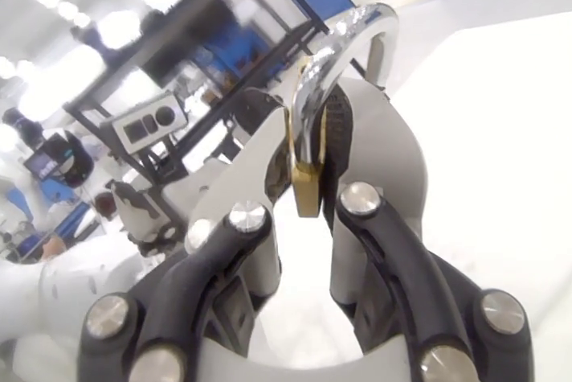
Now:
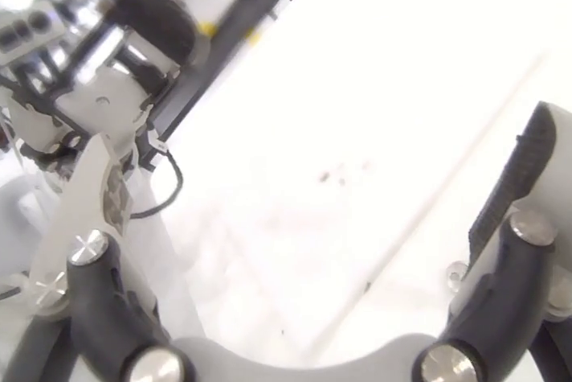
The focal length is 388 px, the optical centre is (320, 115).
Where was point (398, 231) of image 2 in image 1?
hidden
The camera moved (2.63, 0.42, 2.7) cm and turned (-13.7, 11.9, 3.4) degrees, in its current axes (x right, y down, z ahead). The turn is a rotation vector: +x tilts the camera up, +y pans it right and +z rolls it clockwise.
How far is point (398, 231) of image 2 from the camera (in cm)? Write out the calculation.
Match in image 1: hidden, so can't triangulate
Estimated depth: about 29.1 cm
